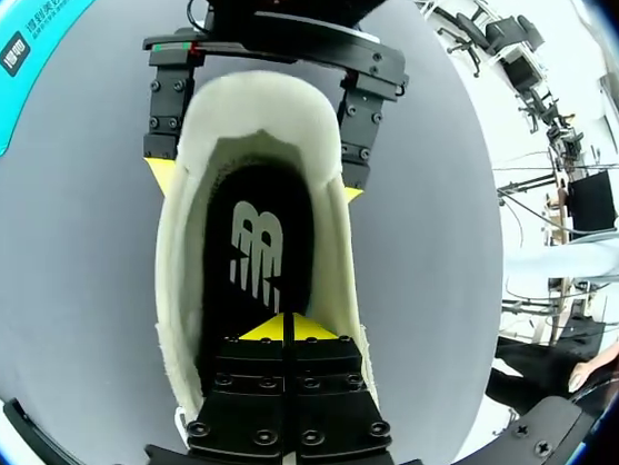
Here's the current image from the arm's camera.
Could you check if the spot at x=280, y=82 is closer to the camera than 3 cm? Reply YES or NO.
NO
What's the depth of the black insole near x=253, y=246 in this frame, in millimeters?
115 mm
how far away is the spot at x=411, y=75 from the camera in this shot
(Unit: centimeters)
23.8 cm
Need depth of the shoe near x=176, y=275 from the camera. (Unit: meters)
0.078 m
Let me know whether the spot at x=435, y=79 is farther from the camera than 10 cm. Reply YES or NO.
YES
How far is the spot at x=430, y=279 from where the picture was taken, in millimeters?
210 mm
